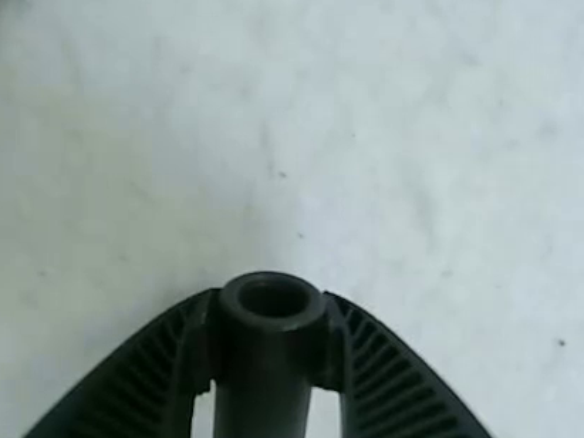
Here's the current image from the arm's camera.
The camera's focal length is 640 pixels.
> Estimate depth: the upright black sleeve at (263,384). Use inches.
4.7
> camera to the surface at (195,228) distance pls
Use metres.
0.151
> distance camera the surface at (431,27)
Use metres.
0.155
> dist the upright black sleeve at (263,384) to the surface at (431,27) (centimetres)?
9.3
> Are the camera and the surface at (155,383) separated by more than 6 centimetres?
Yes.
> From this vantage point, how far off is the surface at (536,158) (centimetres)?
16.2
